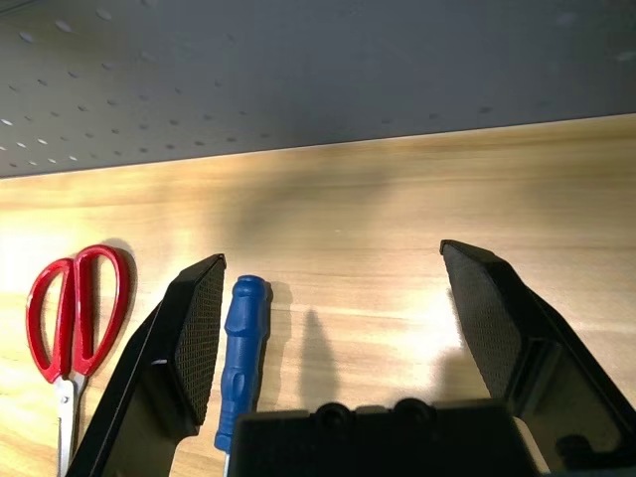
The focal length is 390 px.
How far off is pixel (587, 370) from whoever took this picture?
0.072 meters

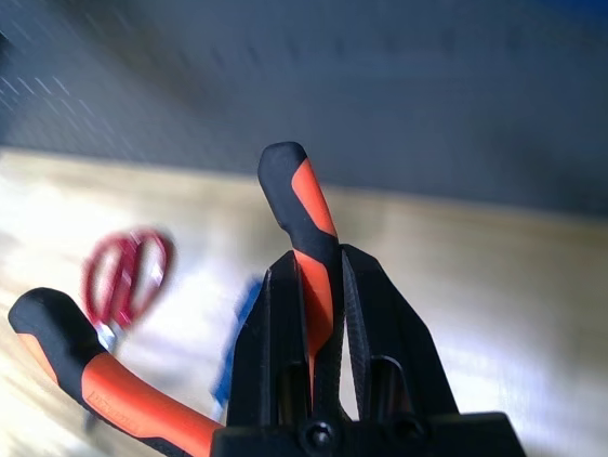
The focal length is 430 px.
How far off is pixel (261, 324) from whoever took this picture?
0.094 meters

